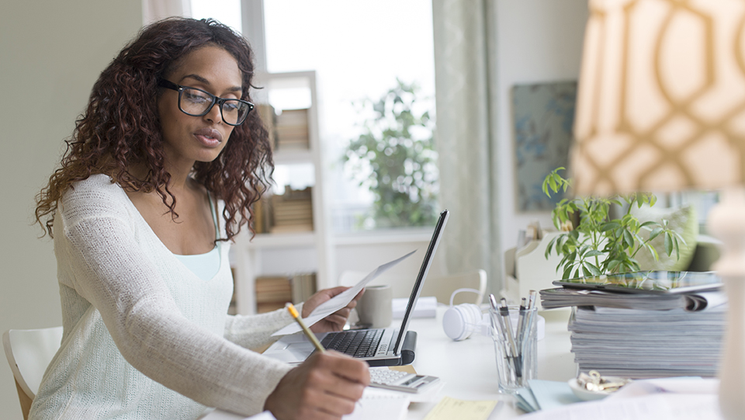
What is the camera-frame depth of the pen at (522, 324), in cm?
80.5
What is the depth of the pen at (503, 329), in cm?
81.1
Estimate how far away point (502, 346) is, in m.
0.805
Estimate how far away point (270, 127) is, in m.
3.055
